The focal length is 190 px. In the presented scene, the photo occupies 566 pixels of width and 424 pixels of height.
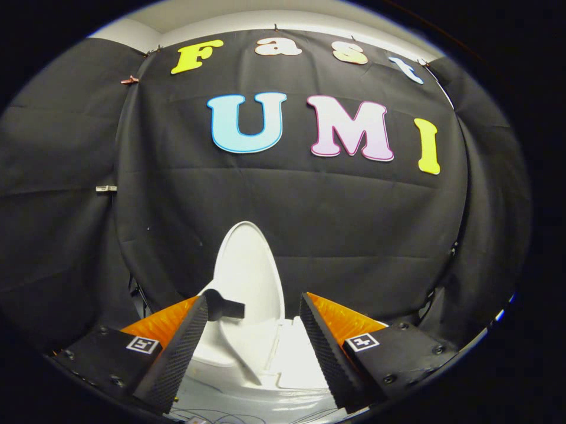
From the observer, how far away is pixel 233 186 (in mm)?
735

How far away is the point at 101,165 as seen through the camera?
23.20 inches

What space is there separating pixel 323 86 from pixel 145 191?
3.241 feet

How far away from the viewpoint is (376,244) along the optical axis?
0.78 meters

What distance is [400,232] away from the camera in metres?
0.77

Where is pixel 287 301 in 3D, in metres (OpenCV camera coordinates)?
(0.034, 0.480, 0.822)

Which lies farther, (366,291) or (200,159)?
(366,291)

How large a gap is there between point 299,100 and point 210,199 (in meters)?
0.61

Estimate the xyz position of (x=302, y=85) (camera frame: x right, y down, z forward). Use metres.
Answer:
(0.112, -0.635, 0.672)

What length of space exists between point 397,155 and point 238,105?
0.72m

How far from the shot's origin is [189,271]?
81.0 centimetres

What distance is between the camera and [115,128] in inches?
24.09

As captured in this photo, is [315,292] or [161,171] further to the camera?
[315,292]

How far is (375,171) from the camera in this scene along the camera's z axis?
0.73 m

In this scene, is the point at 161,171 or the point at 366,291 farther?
the point at 366,291

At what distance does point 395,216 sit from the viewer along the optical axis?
761 mm

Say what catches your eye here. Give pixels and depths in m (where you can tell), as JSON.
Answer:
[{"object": "metal clip", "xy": [105, 188], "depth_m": 0.631}, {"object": "white toilet", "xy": [280, 359]}]

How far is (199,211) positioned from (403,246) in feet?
3.10
